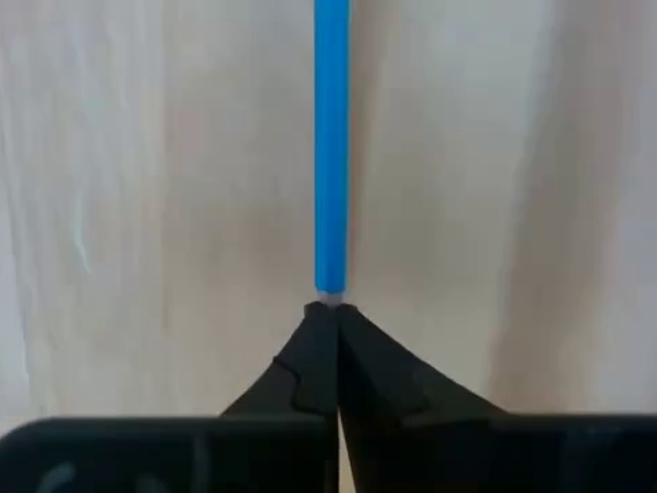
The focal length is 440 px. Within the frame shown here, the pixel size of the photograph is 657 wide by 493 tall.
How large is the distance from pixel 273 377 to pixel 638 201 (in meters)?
0.109

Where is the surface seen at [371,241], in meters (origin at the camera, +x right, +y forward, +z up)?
(0.012, 0.124, 0.001)

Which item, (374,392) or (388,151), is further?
(388,151)

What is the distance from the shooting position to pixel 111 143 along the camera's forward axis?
11.8 centimetres

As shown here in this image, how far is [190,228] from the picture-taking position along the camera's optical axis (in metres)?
0.123

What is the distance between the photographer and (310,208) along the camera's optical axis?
0.122m

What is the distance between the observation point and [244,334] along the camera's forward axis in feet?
0.428

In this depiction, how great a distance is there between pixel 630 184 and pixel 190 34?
12.0cm

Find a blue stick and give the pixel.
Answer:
(330,137)

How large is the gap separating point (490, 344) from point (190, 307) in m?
0.088

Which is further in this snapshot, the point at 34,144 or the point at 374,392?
the point at 34,144

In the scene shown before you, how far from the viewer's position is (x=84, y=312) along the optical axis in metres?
0.129

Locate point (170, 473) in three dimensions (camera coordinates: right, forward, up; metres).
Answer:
(-0.013, 0.035, -0.018)

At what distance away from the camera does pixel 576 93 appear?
0.115 meters

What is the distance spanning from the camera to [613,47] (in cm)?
11.3

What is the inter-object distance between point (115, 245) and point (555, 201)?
12.2 centimetres

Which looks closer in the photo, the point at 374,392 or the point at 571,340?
the point at 374,392

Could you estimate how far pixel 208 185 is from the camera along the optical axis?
120 mm
